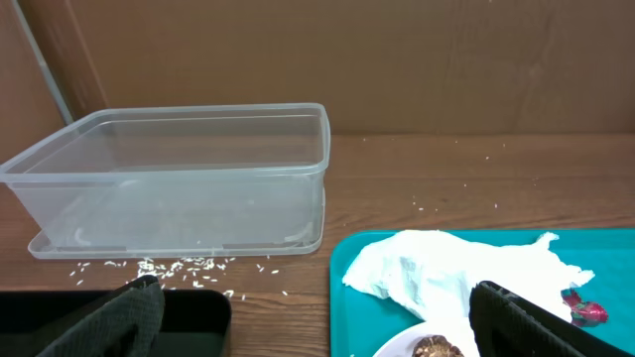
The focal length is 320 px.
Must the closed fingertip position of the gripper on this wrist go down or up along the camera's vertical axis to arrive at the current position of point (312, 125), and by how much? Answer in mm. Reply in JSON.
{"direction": "up", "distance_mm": 106}

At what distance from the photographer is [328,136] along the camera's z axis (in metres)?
0.345

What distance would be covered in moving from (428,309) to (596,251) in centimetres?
21.6

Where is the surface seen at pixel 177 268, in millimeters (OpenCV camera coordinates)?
(-143, 89, 323)

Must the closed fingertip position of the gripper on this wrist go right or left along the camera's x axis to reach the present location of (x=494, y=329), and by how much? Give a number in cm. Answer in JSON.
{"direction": "right", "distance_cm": 4.7}

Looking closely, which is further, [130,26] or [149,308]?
[130,26]

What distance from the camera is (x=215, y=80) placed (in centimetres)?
58.0

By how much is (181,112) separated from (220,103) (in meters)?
0.173

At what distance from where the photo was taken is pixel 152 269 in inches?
12.67

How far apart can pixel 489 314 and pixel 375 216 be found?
30.8cm

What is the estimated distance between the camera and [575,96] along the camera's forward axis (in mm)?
555

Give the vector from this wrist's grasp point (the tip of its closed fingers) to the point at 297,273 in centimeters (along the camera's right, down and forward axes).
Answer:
(-2.1, 5.9, 22.3)

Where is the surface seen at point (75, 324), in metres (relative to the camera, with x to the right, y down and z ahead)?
(-0.048, 0.029, 0.063)

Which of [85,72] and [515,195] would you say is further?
[85,72]

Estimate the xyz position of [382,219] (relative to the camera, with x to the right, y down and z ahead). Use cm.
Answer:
(7.6, 4.8, 38.9)

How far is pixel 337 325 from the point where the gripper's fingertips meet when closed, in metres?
0.183

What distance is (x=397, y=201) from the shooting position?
1.372ft

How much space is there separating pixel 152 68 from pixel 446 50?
51.3cm

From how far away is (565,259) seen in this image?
12.60 inches

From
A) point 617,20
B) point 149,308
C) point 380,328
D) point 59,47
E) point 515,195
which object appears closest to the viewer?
point 149,308

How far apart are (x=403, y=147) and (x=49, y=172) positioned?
48.9 centimetres

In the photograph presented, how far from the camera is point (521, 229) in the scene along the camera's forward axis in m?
0.364

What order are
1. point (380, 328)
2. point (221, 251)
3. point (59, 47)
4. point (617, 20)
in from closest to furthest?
point (380, 328)
point (221, 251)
point (617, 20)
point (59, 47)

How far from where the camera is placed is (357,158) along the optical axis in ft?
1.729

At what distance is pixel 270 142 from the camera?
0.452 metres

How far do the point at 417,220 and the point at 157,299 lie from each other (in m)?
0.335
